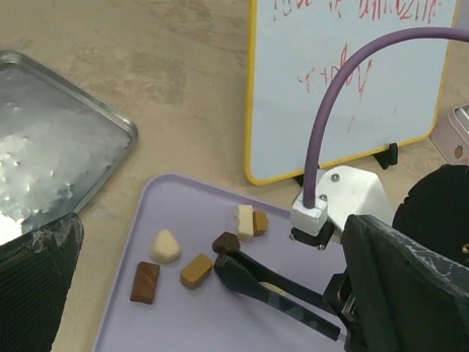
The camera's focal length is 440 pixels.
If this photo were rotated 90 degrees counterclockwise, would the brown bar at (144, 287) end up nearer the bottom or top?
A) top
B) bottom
B
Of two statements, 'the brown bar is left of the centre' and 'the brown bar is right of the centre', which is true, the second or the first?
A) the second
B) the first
B
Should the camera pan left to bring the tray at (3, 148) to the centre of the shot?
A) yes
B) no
A
